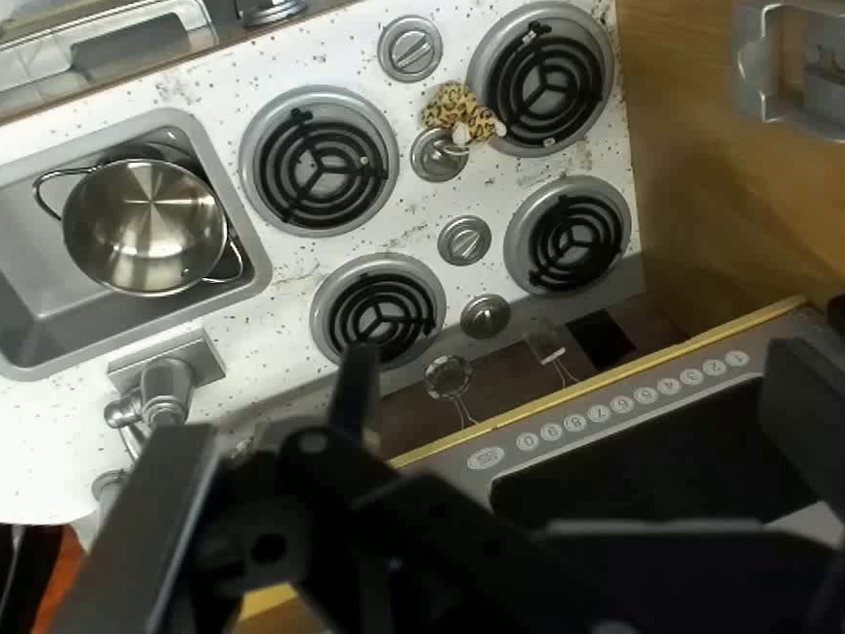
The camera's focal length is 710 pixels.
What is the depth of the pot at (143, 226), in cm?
56.0
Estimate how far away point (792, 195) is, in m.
0.476
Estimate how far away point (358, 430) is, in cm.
12.8
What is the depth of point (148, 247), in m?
0.604
